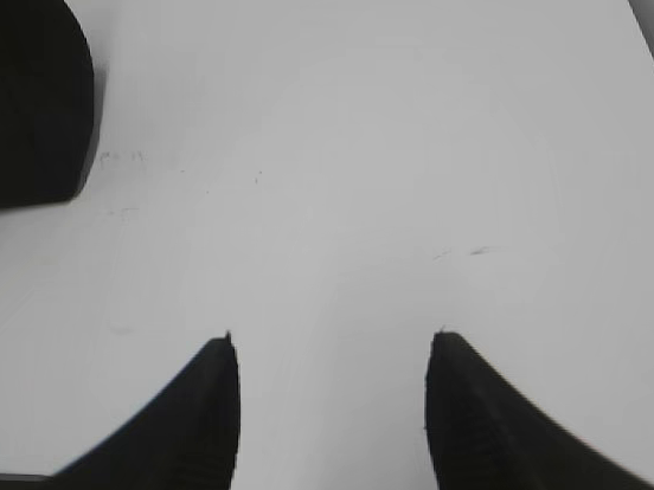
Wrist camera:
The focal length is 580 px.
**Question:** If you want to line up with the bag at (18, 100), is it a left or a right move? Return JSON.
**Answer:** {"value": "left"}

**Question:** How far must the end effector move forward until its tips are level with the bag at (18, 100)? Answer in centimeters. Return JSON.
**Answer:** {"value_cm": 27.5}

